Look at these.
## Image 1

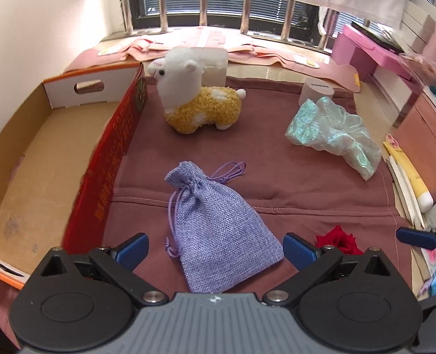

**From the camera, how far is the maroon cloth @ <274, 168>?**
approximately 10.2 in

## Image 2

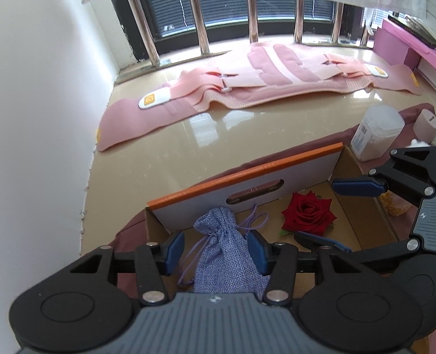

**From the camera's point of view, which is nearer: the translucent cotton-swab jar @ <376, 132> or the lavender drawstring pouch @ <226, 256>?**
the lavender drawstring pouch

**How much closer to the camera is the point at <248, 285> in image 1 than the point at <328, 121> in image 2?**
5.7 in

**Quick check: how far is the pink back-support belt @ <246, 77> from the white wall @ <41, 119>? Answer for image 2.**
approximately 14.9 in

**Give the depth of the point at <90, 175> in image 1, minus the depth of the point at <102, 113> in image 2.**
-9.9 in

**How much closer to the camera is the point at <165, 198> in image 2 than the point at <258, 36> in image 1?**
14.2 in

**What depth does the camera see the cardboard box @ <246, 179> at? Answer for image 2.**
approximately 8.1 in

